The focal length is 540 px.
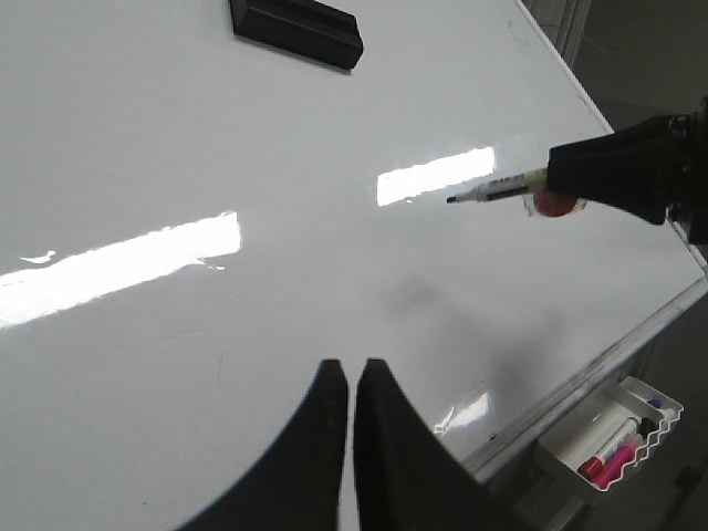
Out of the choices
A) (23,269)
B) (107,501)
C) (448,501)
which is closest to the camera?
(448,501)

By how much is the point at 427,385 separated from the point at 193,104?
26.4cm

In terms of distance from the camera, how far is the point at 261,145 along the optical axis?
415 mm

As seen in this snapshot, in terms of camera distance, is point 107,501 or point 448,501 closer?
point 448,501

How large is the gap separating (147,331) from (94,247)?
0.184 feet

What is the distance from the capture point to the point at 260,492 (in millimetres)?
67

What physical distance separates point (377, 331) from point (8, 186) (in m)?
0.243

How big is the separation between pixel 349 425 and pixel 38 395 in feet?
0.504

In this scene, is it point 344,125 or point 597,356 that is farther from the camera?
point 597,356

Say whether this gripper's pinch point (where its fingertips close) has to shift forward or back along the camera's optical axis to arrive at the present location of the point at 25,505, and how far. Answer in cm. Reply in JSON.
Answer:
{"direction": "forward", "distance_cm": 12.3}

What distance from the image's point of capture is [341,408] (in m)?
0.091

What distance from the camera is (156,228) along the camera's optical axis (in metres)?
0.334

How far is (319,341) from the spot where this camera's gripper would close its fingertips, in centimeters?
24.7

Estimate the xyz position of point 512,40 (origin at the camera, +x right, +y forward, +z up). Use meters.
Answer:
(0.217, 0.754, 0.278)

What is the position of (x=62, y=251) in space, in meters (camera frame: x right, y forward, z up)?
(-0.158, 0.297, -0.005)

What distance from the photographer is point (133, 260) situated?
31.6 cm

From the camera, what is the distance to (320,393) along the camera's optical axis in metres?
0.095

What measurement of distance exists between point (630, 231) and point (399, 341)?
42.4cm

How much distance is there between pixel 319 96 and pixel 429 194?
0.132 meters

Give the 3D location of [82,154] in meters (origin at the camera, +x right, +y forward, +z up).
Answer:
(-0.163, 0.330, 0.053)

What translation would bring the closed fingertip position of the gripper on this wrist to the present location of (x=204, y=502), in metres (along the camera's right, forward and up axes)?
(-0.075, 0.160, -0.097)

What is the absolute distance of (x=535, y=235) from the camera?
0.563 metres

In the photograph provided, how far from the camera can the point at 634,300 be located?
0.609m

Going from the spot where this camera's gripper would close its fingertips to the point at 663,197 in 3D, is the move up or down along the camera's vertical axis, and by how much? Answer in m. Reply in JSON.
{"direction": "up", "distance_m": 0.060}

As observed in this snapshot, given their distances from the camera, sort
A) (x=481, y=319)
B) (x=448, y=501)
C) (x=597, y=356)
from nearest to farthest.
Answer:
(x=448, y=501) → (x=481, y=319) → (x=597, y=356)

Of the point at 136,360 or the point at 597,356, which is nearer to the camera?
the point at 136,360

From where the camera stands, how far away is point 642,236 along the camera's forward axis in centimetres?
69.0
